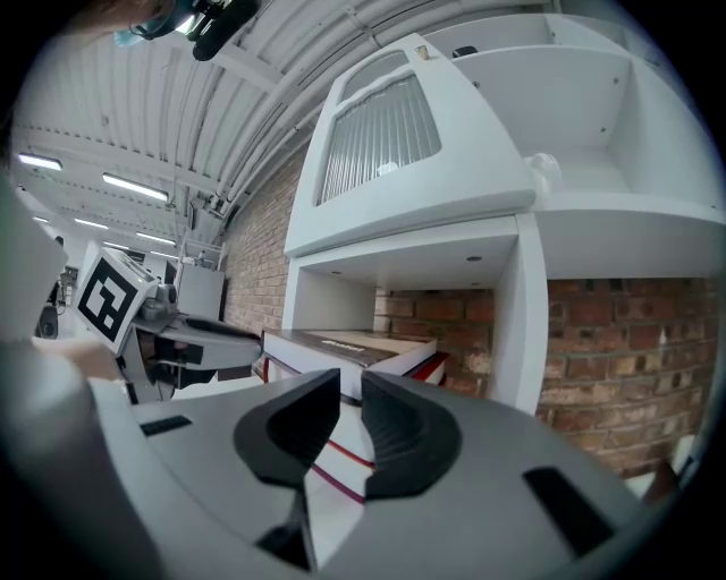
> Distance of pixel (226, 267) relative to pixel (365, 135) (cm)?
258.3 centimeters
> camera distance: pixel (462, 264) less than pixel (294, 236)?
yes
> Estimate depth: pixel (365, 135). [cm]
19.1 centimeters
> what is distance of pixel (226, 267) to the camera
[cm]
204.4 centimeters
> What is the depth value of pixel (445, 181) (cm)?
11.0 centimeters
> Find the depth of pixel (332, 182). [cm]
21.1 centimeters
